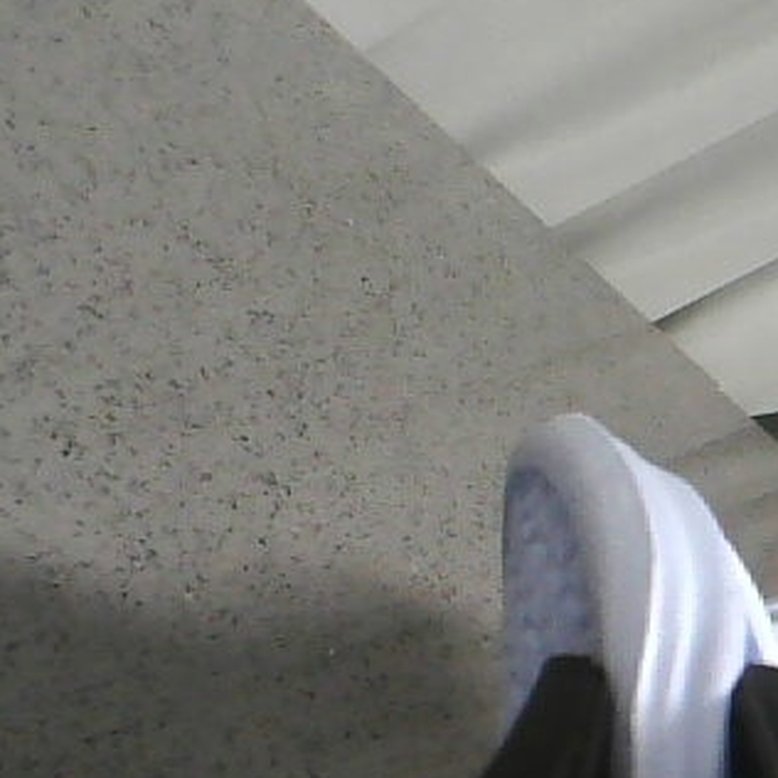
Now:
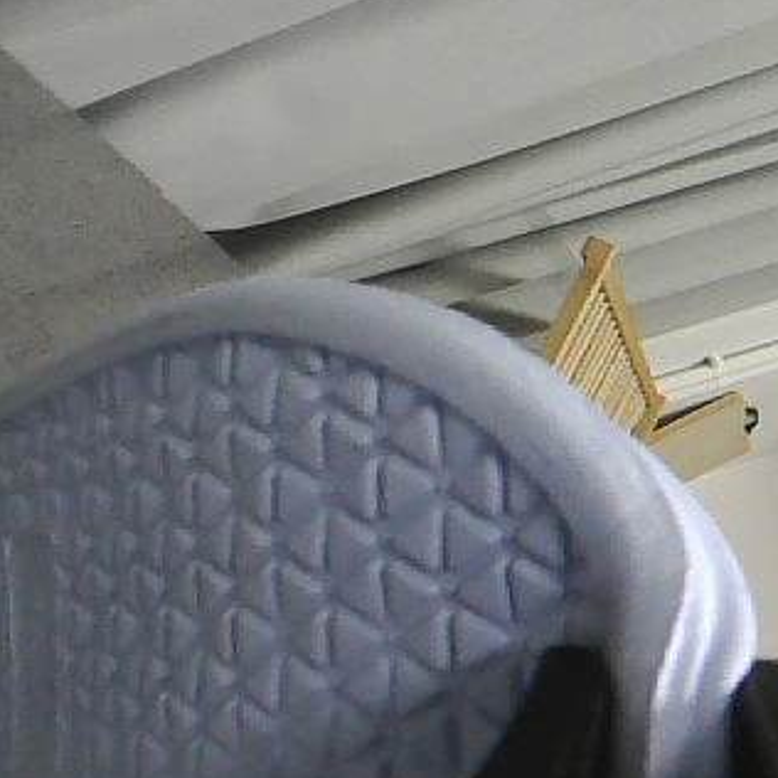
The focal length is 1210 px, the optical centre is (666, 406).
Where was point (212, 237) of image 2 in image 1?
[757, 421]
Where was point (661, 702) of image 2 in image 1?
moved
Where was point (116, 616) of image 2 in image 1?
out of view
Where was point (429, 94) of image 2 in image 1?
out of view
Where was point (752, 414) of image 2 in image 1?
out of view
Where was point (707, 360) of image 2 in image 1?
out of view
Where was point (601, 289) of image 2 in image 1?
out of view
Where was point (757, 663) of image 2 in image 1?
on the gripper
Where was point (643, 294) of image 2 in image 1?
out of view
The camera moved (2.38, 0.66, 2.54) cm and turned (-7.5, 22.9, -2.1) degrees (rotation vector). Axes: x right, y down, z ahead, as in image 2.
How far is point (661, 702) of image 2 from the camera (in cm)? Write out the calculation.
Match in image 1: it moved, so can't triangulate
Depth ≈ 10.2 cm
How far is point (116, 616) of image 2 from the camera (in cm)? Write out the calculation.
Match in image 1: out of view, so can't triangulate
Depth ≈ 16.1 cm
